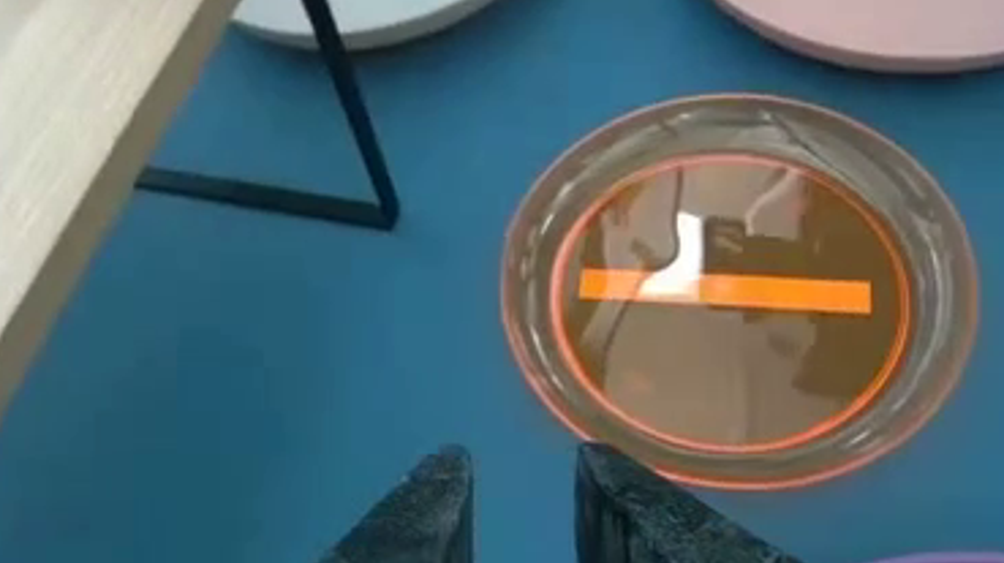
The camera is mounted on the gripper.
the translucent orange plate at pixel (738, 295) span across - 16.1 centimetres
